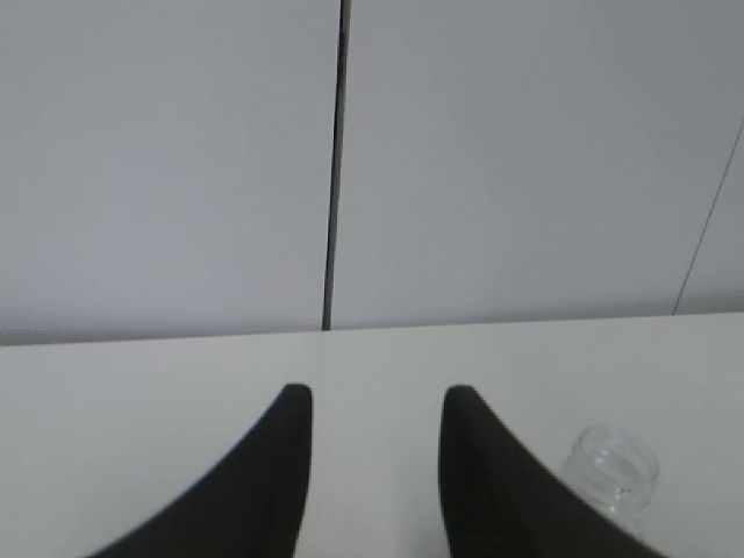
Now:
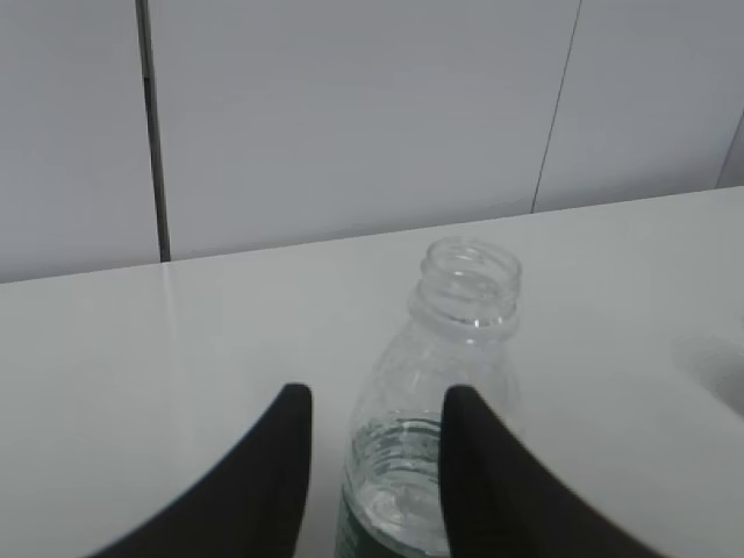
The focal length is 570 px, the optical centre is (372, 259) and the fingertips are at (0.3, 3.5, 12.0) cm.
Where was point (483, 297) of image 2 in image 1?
[624, 477]
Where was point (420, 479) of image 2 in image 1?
out of view
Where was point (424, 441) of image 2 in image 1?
out of view
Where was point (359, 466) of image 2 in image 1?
out of view
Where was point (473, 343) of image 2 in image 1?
[615, 510]
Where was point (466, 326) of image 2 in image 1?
[609, 494]
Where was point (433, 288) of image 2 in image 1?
[581, 462]
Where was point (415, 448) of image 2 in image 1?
out of view
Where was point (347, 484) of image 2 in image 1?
out of view
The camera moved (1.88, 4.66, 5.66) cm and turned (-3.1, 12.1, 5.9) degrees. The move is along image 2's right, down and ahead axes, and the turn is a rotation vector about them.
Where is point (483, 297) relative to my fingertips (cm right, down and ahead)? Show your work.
Same point in image 1: (624, 477)
Lens distortion: small
Corrected for the turn = (624, 477) rotated by (3.1, -12.1, -5.9) degrees = (505, 410)
Shift in y = 410 - 297 = 113 px
Pixels from centre = 410 - 259 = 151 px
Depth = (focal length · move down - pixels from centre · move ahead) / shift = (570 · 4.66 - 151 · 5.66) / 113 = (2656.2 - 854.66) / 113 = 1801.54 / 113 = 15.9 cm
Right of the camera = (x - centre x) · depth / focal length = (483 - 372) · 15.9 / 570 = 3.1 cm
Down from the camera = (y - centre y) · depth / focal length = (297 - 259) · 15.9 / 570 = 1.1 cm
Offset = (right, down, depth) - fingertips = (3.1, 1.1, 15.9) - (0.3, 3.5, 12.0) = (2.8, -2.4, 3.9) cm
Between the fingers? no
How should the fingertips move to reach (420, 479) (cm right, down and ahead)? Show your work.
Same point in image 1: out of view, so can't triangulate
Depth by eye ≈ 18.1 cm
Right of the camera = (x - centre x) · depth / focal length = (420 - 372) · 18.1 / 570 = 1.5 cm
Down from the camera = (y - centre y) · depth / focal length = (479 - 259) · 18.1 / 570 = 7.0 cm
Offset = (right, down, depth) - fingertips = (1.5, 7.0, 18.1) - (0.3, 3.5, 12.0) = (1.2, 3.5, 6.1) cm
Between the fingers? no
